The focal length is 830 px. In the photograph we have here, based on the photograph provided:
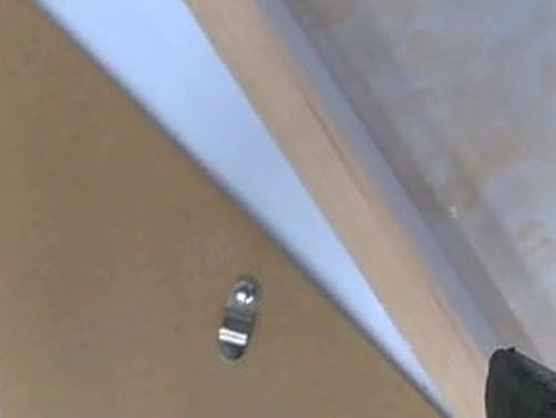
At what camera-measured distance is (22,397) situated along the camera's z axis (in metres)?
0.260

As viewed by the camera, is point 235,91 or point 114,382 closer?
point 235,91

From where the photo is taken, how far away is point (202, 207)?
23.1cm

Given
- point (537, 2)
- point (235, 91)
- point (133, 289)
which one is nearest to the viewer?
point (537, 2)

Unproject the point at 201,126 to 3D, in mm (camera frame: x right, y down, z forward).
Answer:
(-21, -22, 226)

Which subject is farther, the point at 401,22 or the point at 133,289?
the point at 133,289

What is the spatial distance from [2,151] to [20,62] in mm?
27

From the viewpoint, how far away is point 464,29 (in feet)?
0.656

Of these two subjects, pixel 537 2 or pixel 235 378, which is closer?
pixel 537 2

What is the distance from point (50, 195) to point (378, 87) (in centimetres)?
10.0

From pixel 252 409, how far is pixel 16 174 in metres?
0.098

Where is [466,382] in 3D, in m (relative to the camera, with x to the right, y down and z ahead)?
(0.050, 0.046, 0.220)

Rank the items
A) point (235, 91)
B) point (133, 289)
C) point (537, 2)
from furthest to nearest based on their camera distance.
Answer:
point (133, 289)
point (235, 91)
point (537, 2)

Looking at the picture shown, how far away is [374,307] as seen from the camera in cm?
22.3

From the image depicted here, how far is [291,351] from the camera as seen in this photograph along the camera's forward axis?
0.233 metres

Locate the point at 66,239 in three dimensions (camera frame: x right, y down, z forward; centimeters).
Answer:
(-6.2, 0.9, 24.4)

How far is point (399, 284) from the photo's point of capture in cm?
22.0

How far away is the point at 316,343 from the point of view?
9.09 inches

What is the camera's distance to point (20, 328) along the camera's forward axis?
0.255m

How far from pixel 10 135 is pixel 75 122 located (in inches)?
0.89

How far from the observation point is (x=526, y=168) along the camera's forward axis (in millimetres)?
203

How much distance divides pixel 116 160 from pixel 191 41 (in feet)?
0.130

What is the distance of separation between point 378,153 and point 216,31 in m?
0.052
